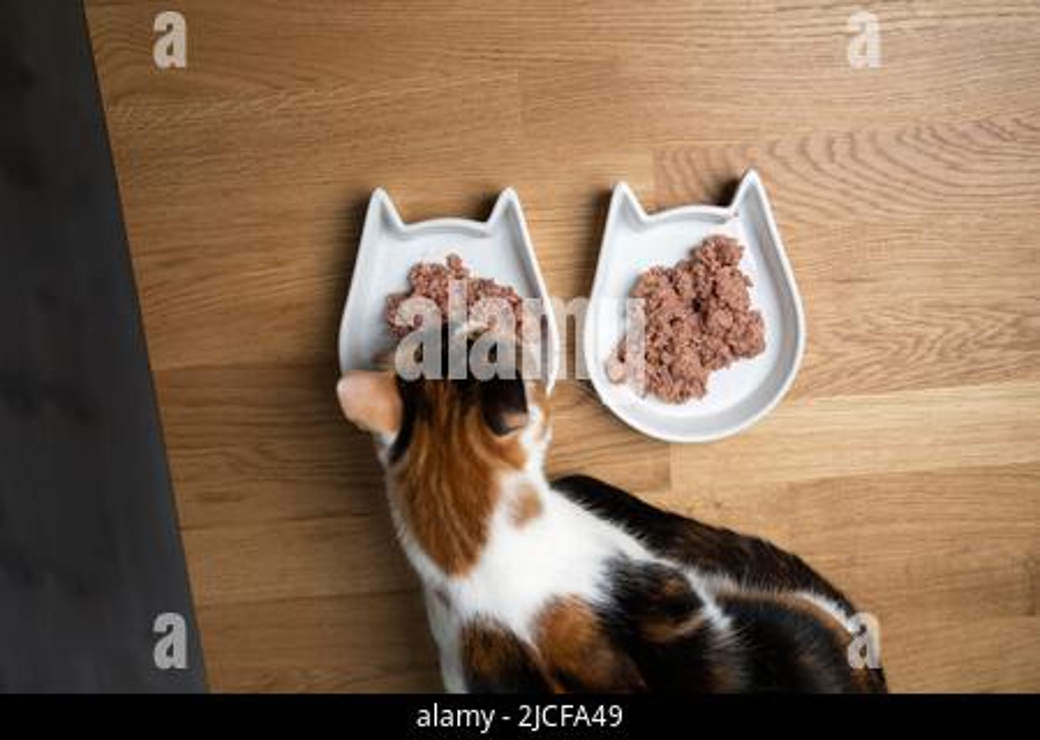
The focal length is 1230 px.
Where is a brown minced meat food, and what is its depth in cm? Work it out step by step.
Position in the image: (694, 322)
Endpoints: (650, 391), (740, 246)
Size in the image = √((740 − 650)² + (391 − 246)²) = 171 px
Real size ≈ 9.7 cm
Distance = focal length × real size / size in the image = 1230 × 9.7 / 171 = 69.8 cm
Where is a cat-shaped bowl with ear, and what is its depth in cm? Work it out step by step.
Position in the image: (669, 248)
Endpoints: (682, 206), (710, 440)
Size in the image = √((710 − 682)² + (440 − 206)²) = 236 px
Real size ≈ 13.4 cm
Distance = focal length × real size / size in the image = 1230 × 13.4 / 236 = 69.8 cm
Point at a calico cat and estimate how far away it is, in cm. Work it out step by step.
Position in the image: (583, 560)
Endpoints: (338, 394), (884, 690)
Size in the image = √((884 − 338)² + (690 − 394)²) = 621 px
Real size ≈ 32.6 cm
Distance = focal length × real size / size in the image = 1230 × 32.6 / 621 = 64.6 cm
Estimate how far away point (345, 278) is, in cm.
70.6
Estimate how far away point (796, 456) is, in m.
0.723
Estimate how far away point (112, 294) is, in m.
0.816
